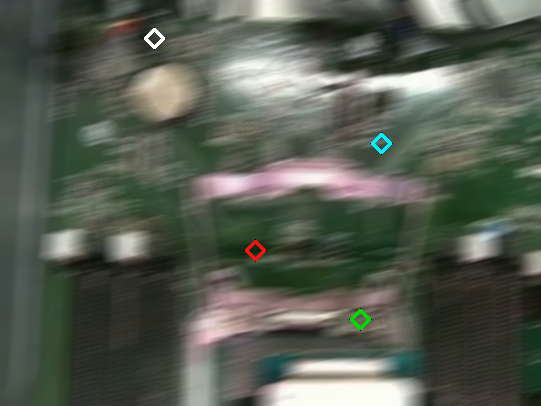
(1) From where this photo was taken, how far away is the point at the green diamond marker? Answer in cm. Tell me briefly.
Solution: The camera is 17.7 cm from the point at the green diamond marker.
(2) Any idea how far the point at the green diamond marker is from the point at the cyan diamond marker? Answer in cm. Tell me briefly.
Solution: approx 6.3 cm
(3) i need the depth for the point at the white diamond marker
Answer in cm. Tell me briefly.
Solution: 19.0 cm, roughly.
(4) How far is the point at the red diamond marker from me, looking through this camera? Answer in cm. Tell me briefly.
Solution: The point at the red diamond marker sits about 18.6 cm away.
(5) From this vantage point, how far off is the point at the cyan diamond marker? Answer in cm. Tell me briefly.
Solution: Around 18.7 cm.
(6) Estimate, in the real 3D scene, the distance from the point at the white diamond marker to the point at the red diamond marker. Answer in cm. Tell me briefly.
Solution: Close to 8.5 cm.
